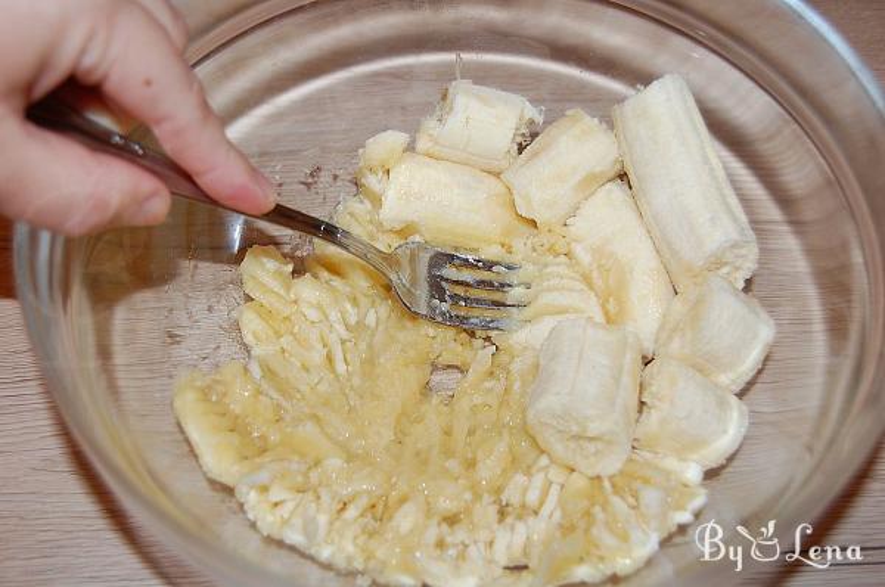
Query: Who is nearer to the camera, the fork handle or the metal fork?
Result: the fork handle
Query: What is the real-world size of the banana @ <683, 186> at its longest?
Result: 7.3cm
Query: Does the banana @ <683, 186> measure wider than 7cm across? (yes/no)
Result: no
